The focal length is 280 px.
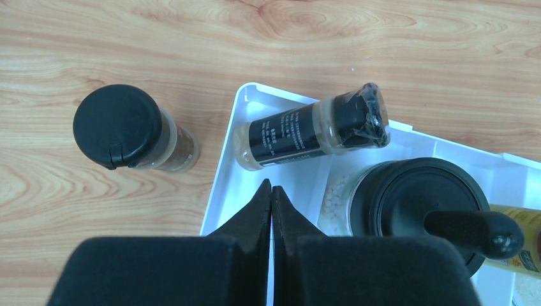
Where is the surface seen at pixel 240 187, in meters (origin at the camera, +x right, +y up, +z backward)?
(-0.029, -0.026, -0.232)

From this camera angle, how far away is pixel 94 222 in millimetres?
222

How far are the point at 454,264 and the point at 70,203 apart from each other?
0.882 ft

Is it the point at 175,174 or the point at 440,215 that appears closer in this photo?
the point at 440,215

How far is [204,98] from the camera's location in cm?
24.0

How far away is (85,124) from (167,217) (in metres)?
0.12

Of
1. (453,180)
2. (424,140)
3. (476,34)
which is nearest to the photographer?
(453,180)

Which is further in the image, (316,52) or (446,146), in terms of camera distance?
(316,52)

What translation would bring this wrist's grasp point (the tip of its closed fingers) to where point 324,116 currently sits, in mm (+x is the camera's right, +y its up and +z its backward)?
(31, 42, -21)

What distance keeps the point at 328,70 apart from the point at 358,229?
0.17 metres

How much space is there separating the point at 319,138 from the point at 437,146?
0.382 feet

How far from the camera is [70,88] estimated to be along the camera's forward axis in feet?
0.76

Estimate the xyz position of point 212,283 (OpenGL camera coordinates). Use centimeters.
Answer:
(-0.7, -1.4, -3.1)

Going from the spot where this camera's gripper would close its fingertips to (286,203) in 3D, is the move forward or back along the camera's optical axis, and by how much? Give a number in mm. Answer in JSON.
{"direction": "back", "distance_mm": 35}

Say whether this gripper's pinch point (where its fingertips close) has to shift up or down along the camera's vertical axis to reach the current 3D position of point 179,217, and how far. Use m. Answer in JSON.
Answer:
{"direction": "down", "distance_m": 0.033}

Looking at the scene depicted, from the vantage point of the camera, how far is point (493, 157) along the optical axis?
0.22 m

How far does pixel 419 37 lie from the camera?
262 millimetres

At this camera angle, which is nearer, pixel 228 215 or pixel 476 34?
pixel 228 215

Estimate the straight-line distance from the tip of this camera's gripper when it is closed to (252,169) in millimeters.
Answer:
59

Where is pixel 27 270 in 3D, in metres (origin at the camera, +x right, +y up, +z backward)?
(-0.195, -0.090, -0.214)

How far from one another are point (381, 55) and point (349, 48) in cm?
3.1

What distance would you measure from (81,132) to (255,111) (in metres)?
0.14

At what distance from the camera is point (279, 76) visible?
247mm

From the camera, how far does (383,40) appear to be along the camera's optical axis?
0.26 metres

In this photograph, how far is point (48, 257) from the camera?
0.22 meters

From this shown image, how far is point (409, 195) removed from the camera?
12.6cm

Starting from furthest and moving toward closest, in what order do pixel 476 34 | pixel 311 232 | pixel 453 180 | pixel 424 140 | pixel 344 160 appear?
pixel 476 34 > pixel 344 160 > pixel 424 140 > pixel 453 180 > pixel 311 232
